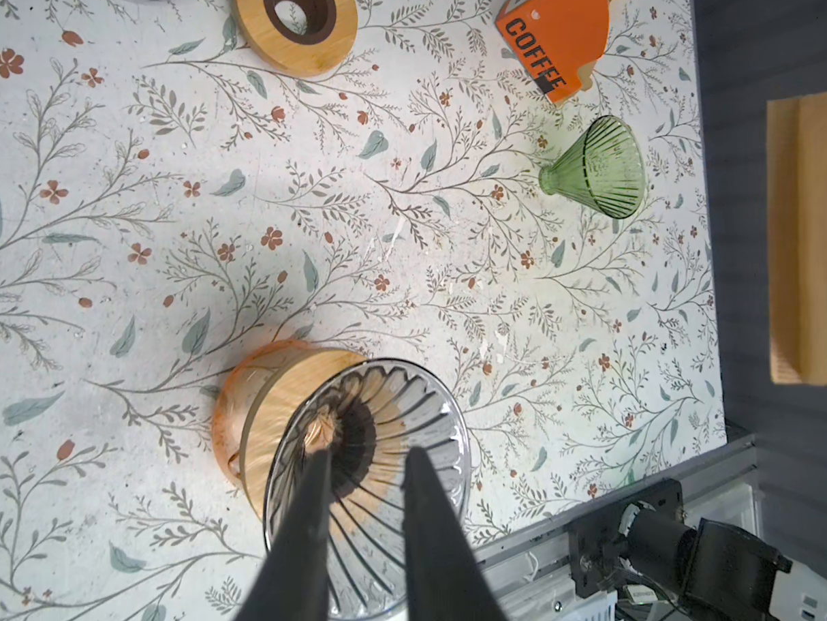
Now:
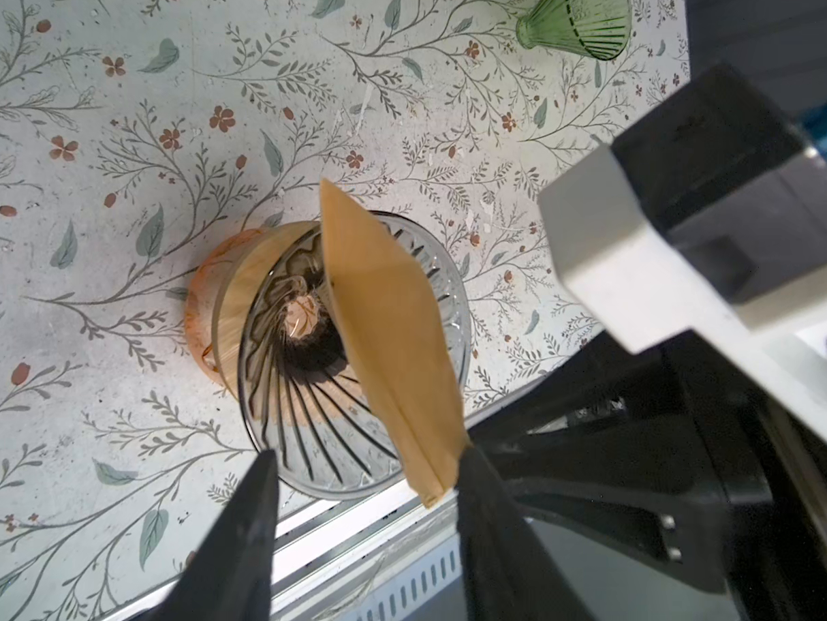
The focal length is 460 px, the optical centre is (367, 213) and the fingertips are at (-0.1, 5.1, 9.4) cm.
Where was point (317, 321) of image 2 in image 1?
[332, 439]
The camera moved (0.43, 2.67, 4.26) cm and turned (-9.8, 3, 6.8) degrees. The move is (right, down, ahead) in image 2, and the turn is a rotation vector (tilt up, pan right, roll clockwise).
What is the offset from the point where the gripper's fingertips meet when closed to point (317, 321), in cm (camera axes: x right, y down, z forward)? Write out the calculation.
In image 1: (332, 439)
Lens distortion: small, but non-square pixels can throw off triangulation
Depth ≈ 26.1 cm
Right of the camera ≈ -2.8 cm
Down from the camera ≈ 5.7 cm
From the fingertips = (right, down, depth) - fingertips = (-2.8, 5.7, 26.1) - (-0.1, 5.1, 9.4) = (-2.7, 0.6, 16.7) cm
Between the fingers? no
